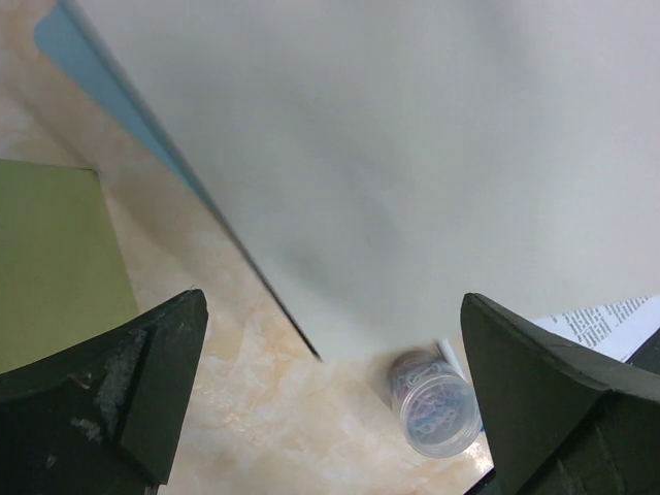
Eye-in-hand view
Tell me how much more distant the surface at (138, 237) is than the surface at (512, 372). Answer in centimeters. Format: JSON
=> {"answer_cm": 20.4}
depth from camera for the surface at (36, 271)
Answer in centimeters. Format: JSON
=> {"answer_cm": 19.2}
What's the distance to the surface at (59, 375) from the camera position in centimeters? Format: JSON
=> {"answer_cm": 7.9}
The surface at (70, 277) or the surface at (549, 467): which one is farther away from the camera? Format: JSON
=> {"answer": "surface at (70, 277)"}
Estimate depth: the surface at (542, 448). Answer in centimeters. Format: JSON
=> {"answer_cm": 9.2}
